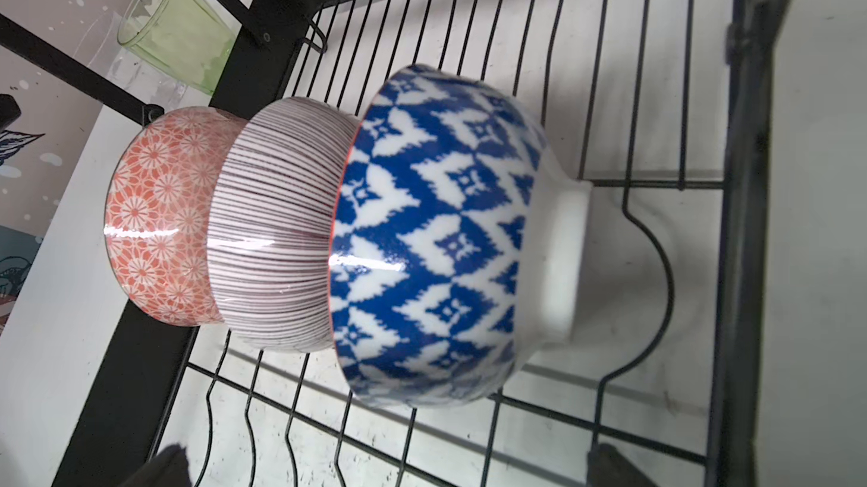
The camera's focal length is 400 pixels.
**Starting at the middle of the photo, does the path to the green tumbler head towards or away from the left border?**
towards

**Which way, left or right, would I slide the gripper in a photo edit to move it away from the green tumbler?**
right

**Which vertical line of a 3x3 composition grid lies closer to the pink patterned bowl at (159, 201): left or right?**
left

